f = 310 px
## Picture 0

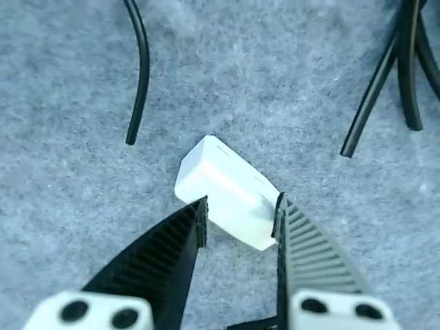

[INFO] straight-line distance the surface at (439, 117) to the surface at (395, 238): 6.9 centimetres
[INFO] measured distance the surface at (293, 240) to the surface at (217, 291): 9.9 centimetres
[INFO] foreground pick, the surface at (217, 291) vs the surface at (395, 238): the surface at (395, 238)
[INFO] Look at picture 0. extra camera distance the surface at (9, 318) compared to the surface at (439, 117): 8.9 centimetres
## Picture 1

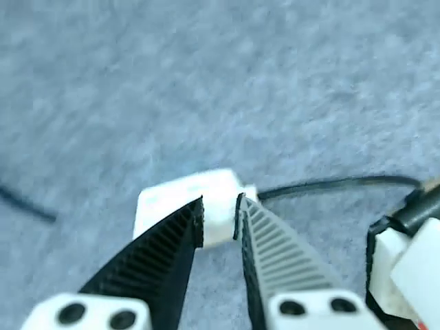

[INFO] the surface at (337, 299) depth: 7.7 centimetres
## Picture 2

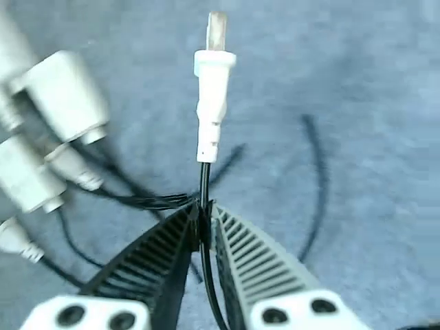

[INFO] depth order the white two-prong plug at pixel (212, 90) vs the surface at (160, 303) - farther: the white two-prong plug at pixel (212, 90)
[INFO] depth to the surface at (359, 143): 20.2 centimetres
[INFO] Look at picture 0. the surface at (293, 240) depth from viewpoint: 10.1 centimetres
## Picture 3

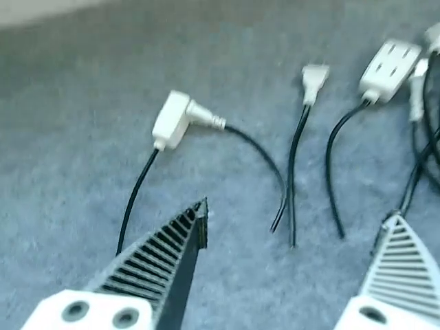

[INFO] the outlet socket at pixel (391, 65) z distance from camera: 24.9 centimetres
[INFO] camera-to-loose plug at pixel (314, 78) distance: 27.4 centimetres
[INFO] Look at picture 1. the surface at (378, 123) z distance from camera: 15.7 centimetres
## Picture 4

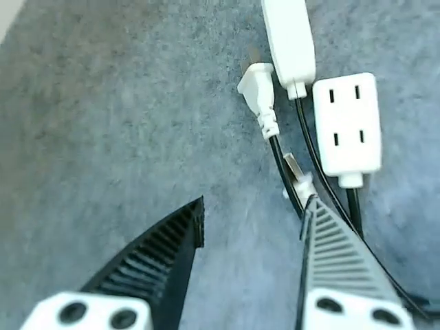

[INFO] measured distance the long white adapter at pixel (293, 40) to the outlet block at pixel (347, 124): 4.9 centimetres
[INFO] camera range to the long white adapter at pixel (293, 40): 15.4 centimetres
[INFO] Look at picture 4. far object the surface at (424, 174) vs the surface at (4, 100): the surface at (4, 100)
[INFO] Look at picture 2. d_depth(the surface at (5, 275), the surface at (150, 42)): 7.5 centimetres
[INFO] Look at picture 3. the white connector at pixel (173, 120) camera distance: 27.8 centimetres
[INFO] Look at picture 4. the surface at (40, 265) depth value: 23.6 centimetres
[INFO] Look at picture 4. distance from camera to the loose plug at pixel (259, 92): 16.5 centimetres
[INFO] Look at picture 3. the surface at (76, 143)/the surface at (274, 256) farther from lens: the surface at (76, 143)
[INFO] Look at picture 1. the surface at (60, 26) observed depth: 12.2 centimetres
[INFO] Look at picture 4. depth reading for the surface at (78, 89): 22.0 centimetres
